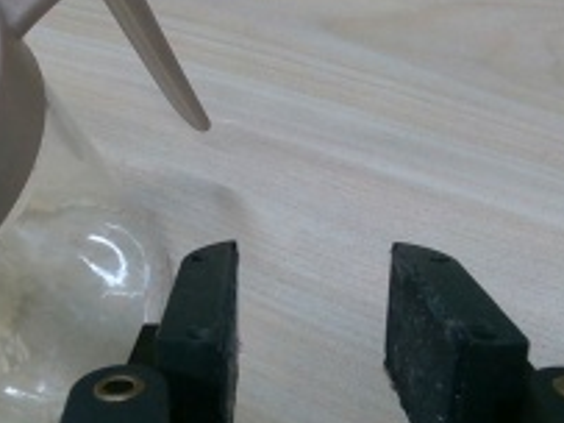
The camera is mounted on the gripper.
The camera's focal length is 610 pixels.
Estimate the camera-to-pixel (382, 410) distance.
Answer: 6.0 inches
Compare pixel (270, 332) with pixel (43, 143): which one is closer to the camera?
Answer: Pixel (43, 143)
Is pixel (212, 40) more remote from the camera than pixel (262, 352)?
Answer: Yes
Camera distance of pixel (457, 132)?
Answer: 7.6 inches
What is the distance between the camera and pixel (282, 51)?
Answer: 8.7 inches
